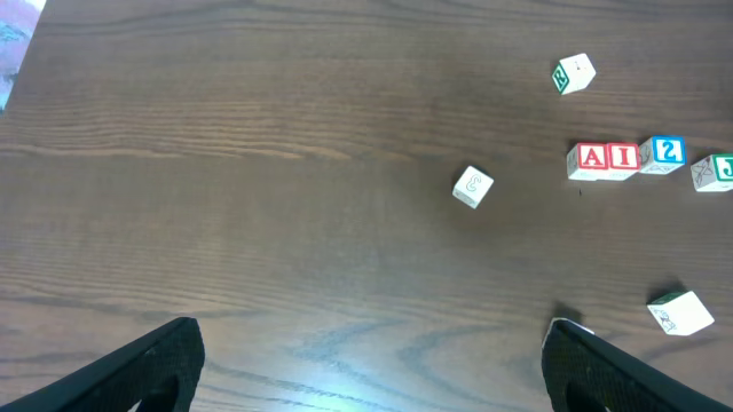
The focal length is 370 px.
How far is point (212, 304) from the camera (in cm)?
41.4
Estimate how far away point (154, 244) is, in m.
0.443
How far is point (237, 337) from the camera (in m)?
0.401
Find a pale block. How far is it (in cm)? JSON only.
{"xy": [474, 183], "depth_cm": 38.9}
